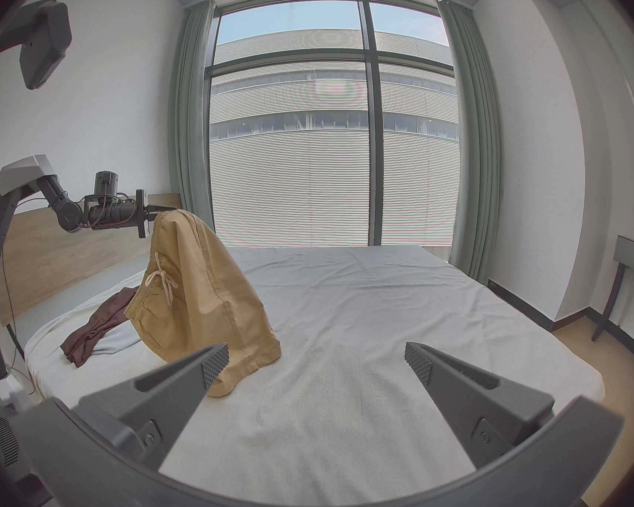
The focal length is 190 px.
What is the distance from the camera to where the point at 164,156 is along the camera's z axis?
3.999 feet

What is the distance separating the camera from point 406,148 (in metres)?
1.30

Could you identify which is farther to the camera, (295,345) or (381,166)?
(381,166)

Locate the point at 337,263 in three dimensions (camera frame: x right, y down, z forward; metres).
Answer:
(0.118, 0.056, 1.103)

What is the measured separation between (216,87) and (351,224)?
178.2 centimetres

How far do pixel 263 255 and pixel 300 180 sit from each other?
0.69 metres

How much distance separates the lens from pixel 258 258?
119.8 centimetres

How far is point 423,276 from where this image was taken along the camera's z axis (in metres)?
0.88

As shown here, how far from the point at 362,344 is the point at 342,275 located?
0.48 metres

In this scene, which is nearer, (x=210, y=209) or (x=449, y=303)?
(x=449, y=303)

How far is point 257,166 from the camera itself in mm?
1456

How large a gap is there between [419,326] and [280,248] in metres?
1.11

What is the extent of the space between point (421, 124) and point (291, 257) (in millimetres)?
1468

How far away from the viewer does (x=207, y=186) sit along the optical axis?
142.2 cm

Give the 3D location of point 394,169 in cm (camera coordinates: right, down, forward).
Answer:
(60.2, -65.3, 135.0)

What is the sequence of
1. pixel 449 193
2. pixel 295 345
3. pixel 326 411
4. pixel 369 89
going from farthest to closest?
pixel 449 193, pixel 369 89, pixel 295 345, pixel 326 411

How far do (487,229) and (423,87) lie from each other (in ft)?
4.35

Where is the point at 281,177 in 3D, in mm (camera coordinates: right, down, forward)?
(-286, -618, 1480)

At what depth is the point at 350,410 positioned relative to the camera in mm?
302

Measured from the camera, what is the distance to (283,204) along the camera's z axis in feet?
5.04

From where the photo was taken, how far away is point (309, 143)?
1407 millimetres

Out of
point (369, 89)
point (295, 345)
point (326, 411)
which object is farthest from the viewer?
point (369, 89)
